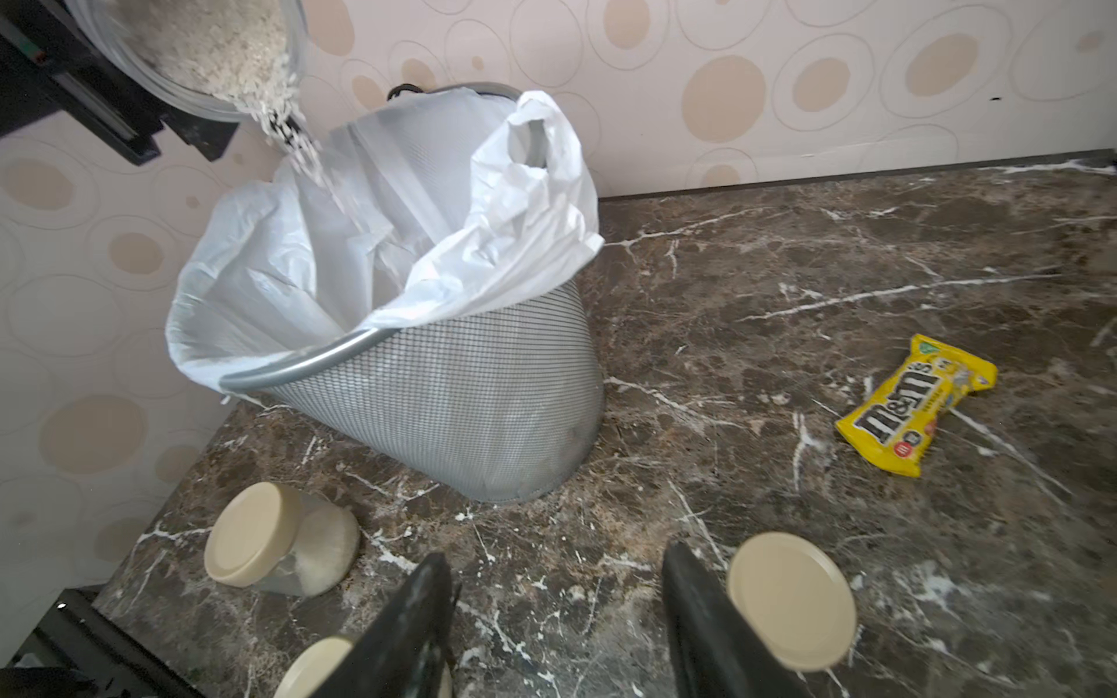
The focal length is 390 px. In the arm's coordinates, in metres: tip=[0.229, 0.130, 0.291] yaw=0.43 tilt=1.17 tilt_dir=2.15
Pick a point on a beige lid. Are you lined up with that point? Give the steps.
Beige lid: pixel (253, 531)
Going straight down, the gripper lands at: (674, 649)
Error right in the image ≈ -0.344 m
Error up in the image ≈ 0.076 m
Image right, in the arm's axes = (cos(yaw), sin(yaw)) = (cos(0.43), sin(0.43)) = (0.909, 0.417)
Image up, in the arm's axes = (-sin(yaw), cos(yaw)) = (-0.417, 0.909)
Move = error right × image right + error up × image up = -0.344 × (0.909, 0.417) + 0.076 × (-0.417, 0.909) = (-0.344, -0.074) m
Goal = tip + move = (0.229, 0.130) + (-0.344, -0.074) = (-0.115, 0.056) m
Distance to move = √((-0.344)² + (-0.074)²) = 0.352 m
Lined up (within 0.02 m)? 0.352 ≥ 0.02, so no
